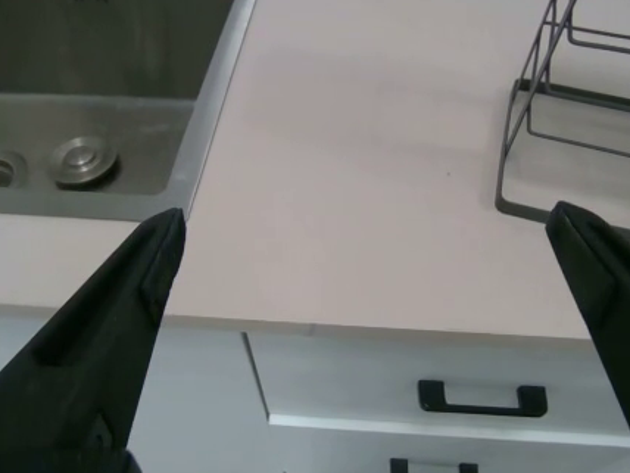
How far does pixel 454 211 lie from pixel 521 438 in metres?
0.270

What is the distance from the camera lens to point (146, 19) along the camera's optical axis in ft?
2.010

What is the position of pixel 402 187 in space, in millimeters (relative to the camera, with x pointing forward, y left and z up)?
(331, -61, 33)

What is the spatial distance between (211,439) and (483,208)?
41.3 centimetres

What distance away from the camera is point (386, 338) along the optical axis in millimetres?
269

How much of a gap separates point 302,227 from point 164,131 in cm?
40.8

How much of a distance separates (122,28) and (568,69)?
52.4 centimetres

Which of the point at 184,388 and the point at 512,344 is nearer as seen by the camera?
the point at 512,344

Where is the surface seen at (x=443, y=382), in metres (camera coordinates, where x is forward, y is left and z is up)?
(0.362, -0.100, -0.113)

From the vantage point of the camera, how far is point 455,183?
33.3 centimetres

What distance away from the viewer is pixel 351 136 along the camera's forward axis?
367 millimetres

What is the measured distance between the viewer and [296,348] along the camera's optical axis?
1.070 ft

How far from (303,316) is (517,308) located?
12.2 cm

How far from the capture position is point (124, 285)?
0.316 ft

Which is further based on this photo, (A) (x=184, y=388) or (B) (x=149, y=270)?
(A) (x=184, y=388)

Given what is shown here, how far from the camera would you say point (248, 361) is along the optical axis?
13.76 inches

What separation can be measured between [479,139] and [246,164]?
0.175m

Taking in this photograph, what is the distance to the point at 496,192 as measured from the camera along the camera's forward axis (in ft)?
1.071

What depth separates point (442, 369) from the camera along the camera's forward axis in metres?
0.339

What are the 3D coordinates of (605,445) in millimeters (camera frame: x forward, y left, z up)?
(436, -279, -200)

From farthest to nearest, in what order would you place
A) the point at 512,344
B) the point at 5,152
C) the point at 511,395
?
the point at 5,152 → the point at 511,395 → the point at 512,344

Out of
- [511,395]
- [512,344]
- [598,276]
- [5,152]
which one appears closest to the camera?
[598,276]

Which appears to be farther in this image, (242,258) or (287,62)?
(287,62)
